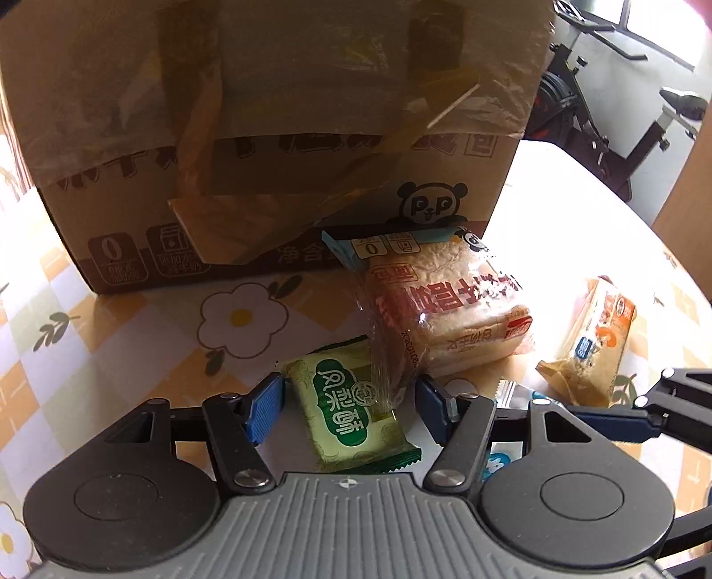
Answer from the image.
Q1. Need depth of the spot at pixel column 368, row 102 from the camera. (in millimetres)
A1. around 130mm

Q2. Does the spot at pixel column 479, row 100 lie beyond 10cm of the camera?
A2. yes

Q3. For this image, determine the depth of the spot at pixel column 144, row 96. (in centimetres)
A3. around 11cm

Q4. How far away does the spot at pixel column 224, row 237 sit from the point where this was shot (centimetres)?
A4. around 13cm

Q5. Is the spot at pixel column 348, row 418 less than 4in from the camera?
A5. no

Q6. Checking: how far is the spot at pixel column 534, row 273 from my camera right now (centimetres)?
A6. around 24cm

